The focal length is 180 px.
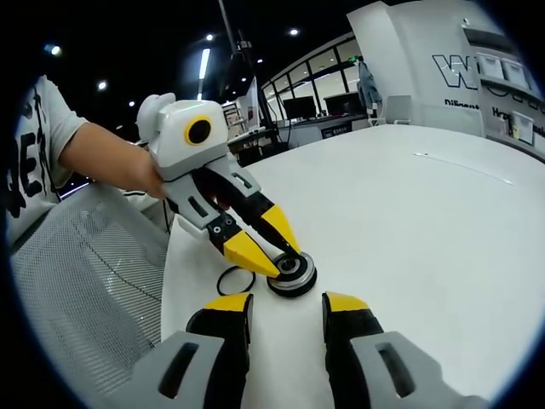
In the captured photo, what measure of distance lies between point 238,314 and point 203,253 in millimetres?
173

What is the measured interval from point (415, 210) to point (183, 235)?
368mm

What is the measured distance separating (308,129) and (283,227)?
219.3 centimetres

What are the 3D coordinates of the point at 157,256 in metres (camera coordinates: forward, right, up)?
(0.244, -0.206, -0.080)

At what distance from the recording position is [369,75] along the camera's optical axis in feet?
5.226

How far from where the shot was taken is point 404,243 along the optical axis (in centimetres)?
14.7

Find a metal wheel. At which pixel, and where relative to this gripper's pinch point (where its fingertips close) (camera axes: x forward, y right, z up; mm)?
(294, 274), offset (12, 7, 9)

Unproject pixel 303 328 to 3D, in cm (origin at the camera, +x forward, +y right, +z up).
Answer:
(11.0, 1.7, -8.7)

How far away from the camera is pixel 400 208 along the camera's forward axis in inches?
7.75

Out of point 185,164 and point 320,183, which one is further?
point 320,183

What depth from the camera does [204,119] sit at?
133mm

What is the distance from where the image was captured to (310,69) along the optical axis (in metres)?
3.228

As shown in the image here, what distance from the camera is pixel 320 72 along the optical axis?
3.095 metres

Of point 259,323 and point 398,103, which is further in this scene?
point 398,103

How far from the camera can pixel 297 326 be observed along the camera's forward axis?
112 millimetres

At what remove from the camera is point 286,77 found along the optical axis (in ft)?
12.575

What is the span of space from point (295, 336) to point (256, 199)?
0.394ft

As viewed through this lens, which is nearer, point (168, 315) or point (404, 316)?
point (404, 316)
